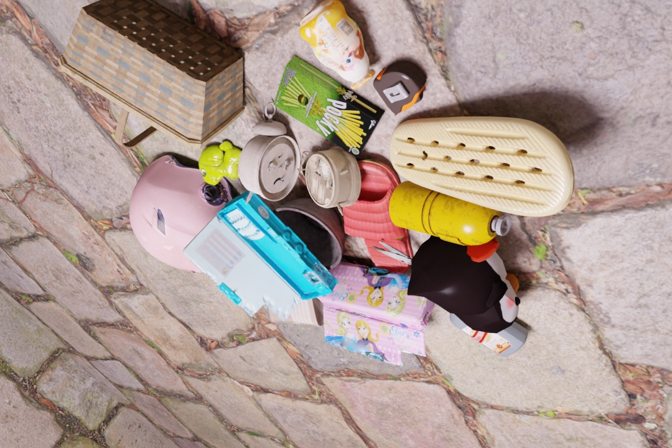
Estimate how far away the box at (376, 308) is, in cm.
97.9
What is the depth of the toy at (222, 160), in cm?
101.1
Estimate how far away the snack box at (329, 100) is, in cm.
81.2
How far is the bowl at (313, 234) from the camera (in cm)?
98.8
